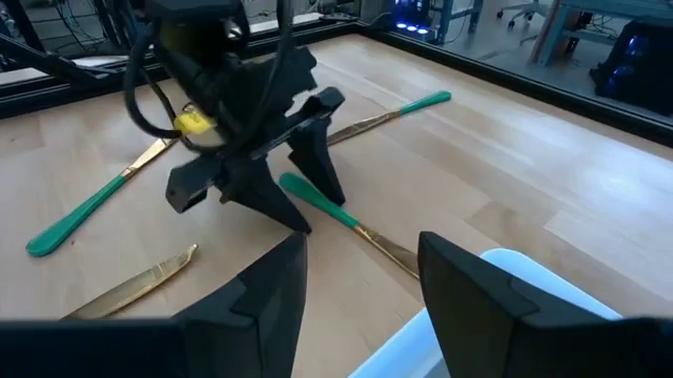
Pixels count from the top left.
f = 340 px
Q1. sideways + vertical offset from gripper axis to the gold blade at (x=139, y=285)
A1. Correction is 0.158 m to the left and 0.100 m down.

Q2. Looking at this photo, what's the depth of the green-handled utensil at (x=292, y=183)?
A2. 0.344 m.

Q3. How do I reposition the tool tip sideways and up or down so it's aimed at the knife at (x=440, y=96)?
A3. Adjust 0.137 m to the right and 0.009 m up.

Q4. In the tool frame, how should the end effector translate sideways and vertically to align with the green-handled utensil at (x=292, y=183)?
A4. The in-plane displacement from the gripper axis to the green-handled utensil at (x=292, y=183) amounts to 0.055 m to the left and 0.060 m down.

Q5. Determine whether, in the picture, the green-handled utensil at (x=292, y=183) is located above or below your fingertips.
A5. The green-handled utensil at (x=292, y=183) appears above the fingertips in the picture.

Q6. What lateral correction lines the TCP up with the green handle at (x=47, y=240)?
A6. Roughly 0.252 m to the left for the green handle at (x=47, y=240).

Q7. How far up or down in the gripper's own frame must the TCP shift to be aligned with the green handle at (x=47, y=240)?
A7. In the gripper's frame, the vertical correction needed to align with the green handle at (x=47, y=240) is 0.084 m down.

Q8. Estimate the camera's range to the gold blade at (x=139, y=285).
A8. Depth: 0.253 m.

